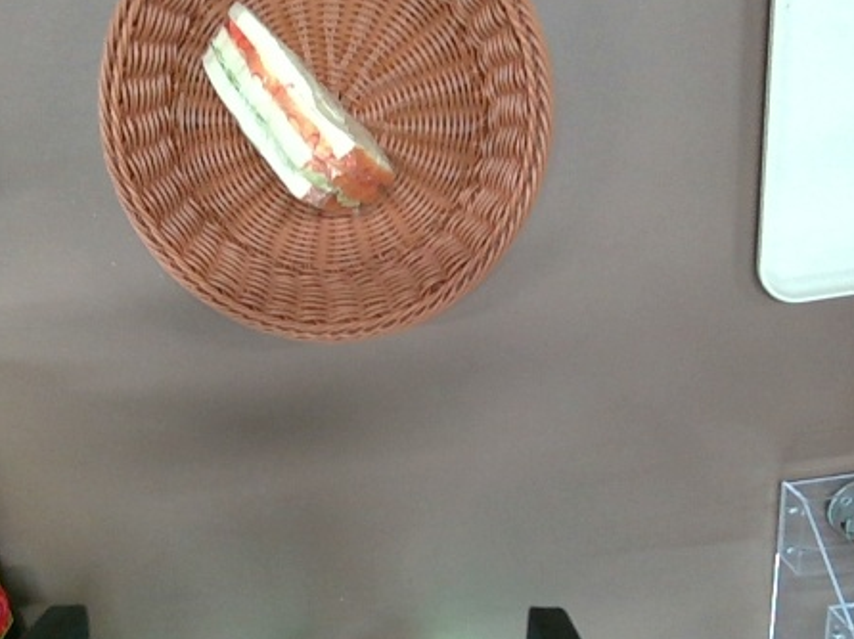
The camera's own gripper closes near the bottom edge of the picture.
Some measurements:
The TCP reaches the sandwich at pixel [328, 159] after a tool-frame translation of 0.9 cm left, 13.3 cm up and 28.4 cm forward.
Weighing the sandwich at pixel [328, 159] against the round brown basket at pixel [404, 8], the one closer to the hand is the sandwich.
